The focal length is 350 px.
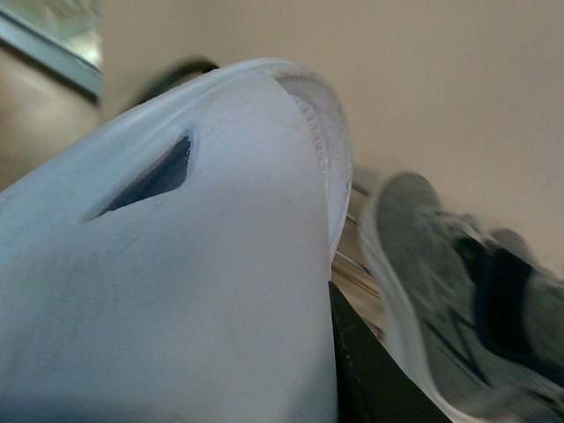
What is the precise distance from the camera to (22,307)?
6.5 centimetres

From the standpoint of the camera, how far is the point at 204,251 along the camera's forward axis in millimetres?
70

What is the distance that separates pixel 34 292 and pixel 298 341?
5.2cm

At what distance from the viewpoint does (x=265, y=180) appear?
79 millimetres

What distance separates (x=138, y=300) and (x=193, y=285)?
10 millimetres

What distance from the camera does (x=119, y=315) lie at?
0.064 metres

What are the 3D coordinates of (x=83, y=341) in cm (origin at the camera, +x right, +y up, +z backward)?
(-3.5, -2.2, -6.1)

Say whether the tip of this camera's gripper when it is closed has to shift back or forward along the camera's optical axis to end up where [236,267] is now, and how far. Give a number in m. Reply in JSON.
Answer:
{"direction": "back", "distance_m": 0.030}

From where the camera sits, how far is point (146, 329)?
63mm

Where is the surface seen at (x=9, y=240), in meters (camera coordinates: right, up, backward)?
(-0.058, -0.005, -0.074)

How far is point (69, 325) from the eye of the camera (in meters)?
0.063

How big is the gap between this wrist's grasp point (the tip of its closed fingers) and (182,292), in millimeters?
43

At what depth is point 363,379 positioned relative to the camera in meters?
0.063

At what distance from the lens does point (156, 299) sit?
0.066m

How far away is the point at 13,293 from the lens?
2.64 inches

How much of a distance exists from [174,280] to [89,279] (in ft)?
0.054

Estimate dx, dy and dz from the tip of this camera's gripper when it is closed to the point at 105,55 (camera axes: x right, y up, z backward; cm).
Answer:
(-27.3, 26.3, -42.1)

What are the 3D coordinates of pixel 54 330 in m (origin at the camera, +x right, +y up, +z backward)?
(-0.041, -0.021, -0.062)

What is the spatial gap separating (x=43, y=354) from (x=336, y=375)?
0.052 meters

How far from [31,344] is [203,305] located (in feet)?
0.099

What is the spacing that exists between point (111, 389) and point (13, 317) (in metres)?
0.024
